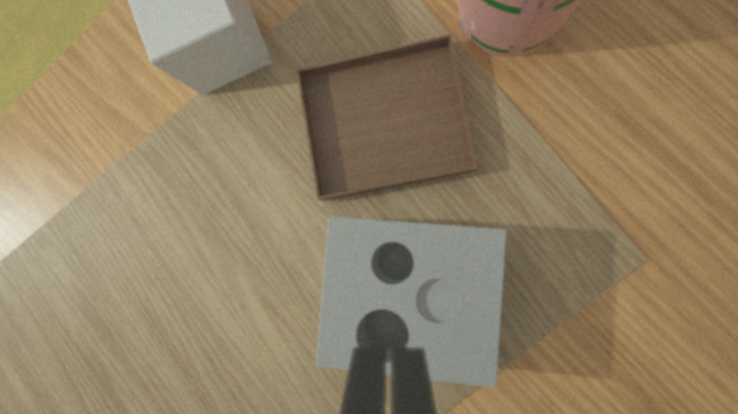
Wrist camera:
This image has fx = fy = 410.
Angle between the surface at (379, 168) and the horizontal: 0 degrees
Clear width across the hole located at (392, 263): 2.4 centimetres
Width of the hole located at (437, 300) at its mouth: 2.4 centimetres
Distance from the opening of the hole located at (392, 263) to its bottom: 2.7 centimetres
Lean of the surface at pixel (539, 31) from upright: 5 degrees
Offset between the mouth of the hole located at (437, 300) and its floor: 0.3 centimetres
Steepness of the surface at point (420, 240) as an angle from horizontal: 0 degrees
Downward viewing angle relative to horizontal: 80 degrees
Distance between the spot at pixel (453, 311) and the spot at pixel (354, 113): 14.3 centimetres
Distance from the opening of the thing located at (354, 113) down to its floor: 1.0 centimetres
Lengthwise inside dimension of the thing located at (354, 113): 9.9 centimetres
